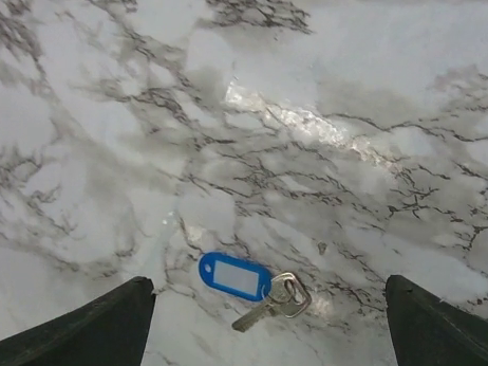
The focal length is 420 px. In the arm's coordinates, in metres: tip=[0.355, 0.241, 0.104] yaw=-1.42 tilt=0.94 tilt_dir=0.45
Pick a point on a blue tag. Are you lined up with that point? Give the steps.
Blue tag: pixel (242, 278)
Going straight down, the gripper lands at: (329, 267)
Offset right in the image ≈ -0.052 m
Offset up in the image ≈ -0.007 m
Image right, in the arm's axes = (cos(yaw), sin(yaw)) = (cos(-1.42), sin(-1.42)) = (0.150, -0.989)
Image up, in the arm's axes = (-sin(yaw), cos(yaw)) = (0.989, 0.150)
Move = offset right · image right + offset up · image up = -0.052 · (0.150, -0.989) + (-0.007) · (0.989, 0.150) = (-0.015, 0.050) m
Target = tip + move = (0.355, 0.241) + (-0.015, 0.050) = (0.340, 0.291) m
Length of the move = √((-0.015)² + 0.050²) = 0.052 m
Lined up (within 0.02 m)? 0.052 ≥ 0.02, so no
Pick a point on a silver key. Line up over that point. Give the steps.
Silver key: pixel (288, 297)
Going straight down, the gripper lands at: (329, 267)
Offset right in the image ≈ -0.024 m
Offset up in the image ≈ -0.018 m
Image right, in the arm's axes = (cos(yaw), sin(yaw)) = (cos(-1.42), sin(-1.42)) = (0.150, -0.989)
Image up, in the arm's axes = (-sin(yaw), cos(yaw)) = (0.989, 0.150)
Move = offset right · image right + offset up · image up = -0.024 · (0.150, -0.989) + (-0.018) · (0.989, 0.150) = (-0.021, 0.021) m
Target = tip + move = (0.355, 0.241) + (-0.021, 0.021) = (0.334, 0.262) m
Length of the move = √((-0.021)² + 0.021²) = 0.030 m
Lined up already (within 0.02 m)? 0.030 ≥ 0.02, so no
